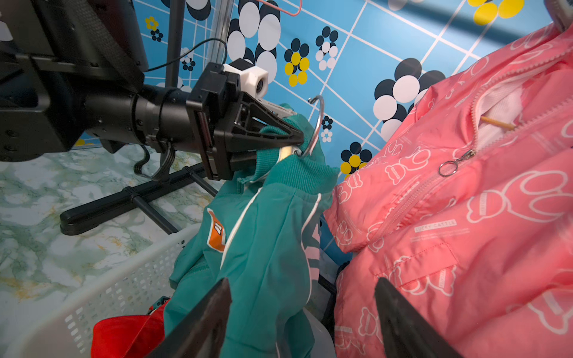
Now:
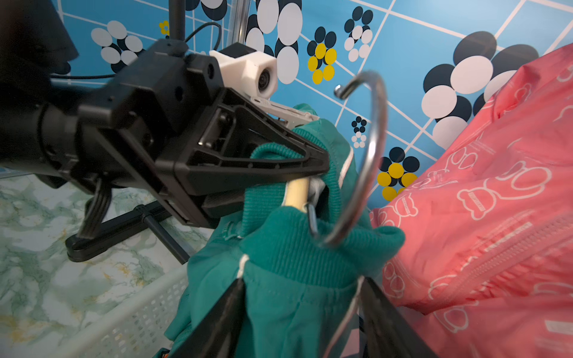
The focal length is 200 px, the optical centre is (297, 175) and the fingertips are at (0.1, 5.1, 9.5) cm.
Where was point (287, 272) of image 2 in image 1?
[287, 182]
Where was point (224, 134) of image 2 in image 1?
[244, 119]
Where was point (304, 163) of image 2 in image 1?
[290, 137]
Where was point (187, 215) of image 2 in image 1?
[217, 170]
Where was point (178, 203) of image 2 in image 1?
[215, 159]
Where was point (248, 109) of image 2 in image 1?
[256, 105]
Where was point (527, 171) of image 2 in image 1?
[420, 151]
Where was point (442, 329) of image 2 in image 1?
[371, 253]
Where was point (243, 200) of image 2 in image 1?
[255, 158]
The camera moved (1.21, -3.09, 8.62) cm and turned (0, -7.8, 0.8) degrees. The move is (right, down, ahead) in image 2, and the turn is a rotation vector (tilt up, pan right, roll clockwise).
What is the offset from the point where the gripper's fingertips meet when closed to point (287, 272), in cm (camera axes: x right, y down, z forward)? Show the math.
Match in image 1: (287, 182)
Lens distortion: small
Corrected for the turn = (287, 182) rotated by (0, 7.8, -0.8) degrees = (314, 182)
Shift in y = 182 − 272 = -90 px
Pixels from centre = 182 − 175 = 7 px
Depth = (focal length × move down − pixels from centre × move ahead) / shift = (200 × (-3.09) − 7 × 8.62) / (-90) = (-618 − 60.34) / (-90) = -678.34 / (-90) = 7.5 cm
Right of the camera ≈ -0.4 cm
Down from the camera ≈ 3.4 cm
Offset = (right, down, depth) − fingertips = (-0.4, 3.4, 7.5) − (0.1, 5.1, 9.5) = (-0.5, -1.7, -2.0) cm
If I closed now, would that point be between the fingertips? no
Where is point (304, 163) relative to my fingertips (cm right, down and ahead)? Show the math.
Match in image 1: (290, 137)
Lens distortion: small, but non-square pixels can throw off triangulation
Estimated depth ≈ 11.8 cm
Right of the camera = (x − centre x) × depth / focal length = (304 − 297) × 11.8 / 200 = 0.4 cm
Down from the camera = (y − centre y) × depth / focal length = (163 − 175) × 11.8 / 200 = -0.7 cm
Offset = (right, down, depth) − fingertips = (0.4, -0.7, 11.8) − (0.1, 5.1, 9.5) = (0.3, -5.8, 2.3) cm
If I closed now, would that point be between the fingertips? no
